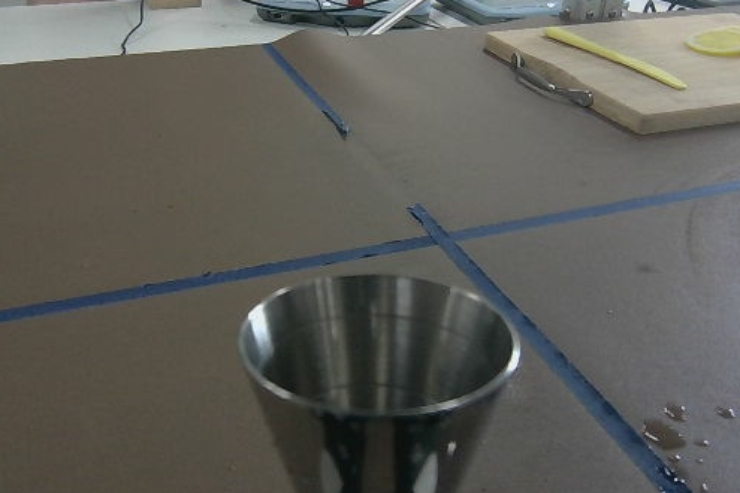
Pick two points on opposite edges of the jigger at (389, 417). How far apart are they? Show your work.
Physical size ≈ 4.5 cm
Endpoints: (265, 417), (488, 417)
Size in the image = 488 − 265 = 223 px
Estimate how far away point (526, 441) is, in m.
0.27
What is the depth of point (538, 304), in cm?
34.7
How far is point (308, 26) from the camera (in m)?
1.17
